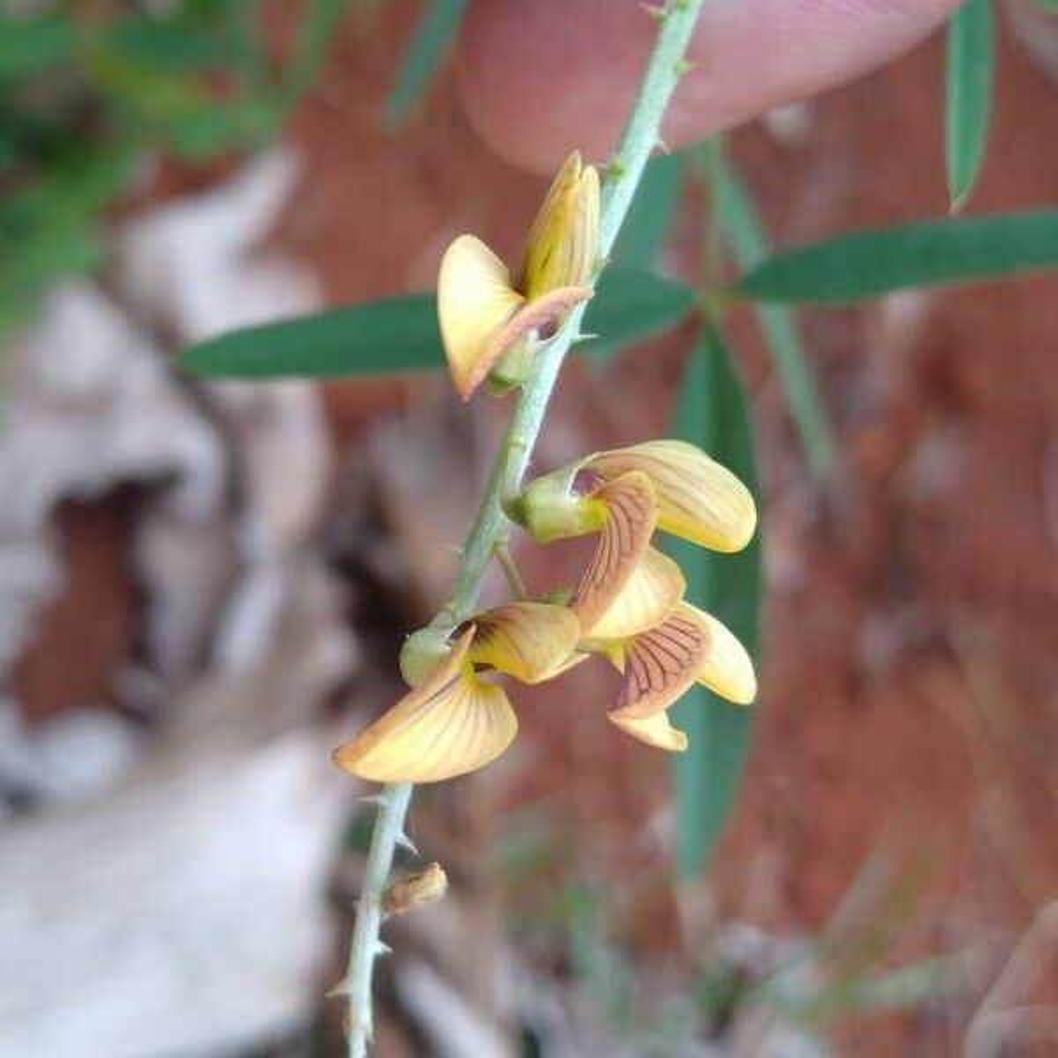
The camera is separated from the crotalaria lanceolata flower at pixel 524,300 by 0.14 metres.
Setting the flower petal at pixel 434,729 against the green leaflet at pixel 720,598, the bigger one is the green leaflet.
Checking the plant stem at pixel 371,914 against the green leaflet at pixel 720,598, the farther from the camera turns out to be the green leaflet.
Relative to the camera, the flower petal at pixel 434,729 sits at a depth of 0.13 metres.
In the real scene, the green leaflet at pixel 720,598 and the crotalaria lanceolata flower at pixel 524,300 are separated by 0.06 metres, point to point.
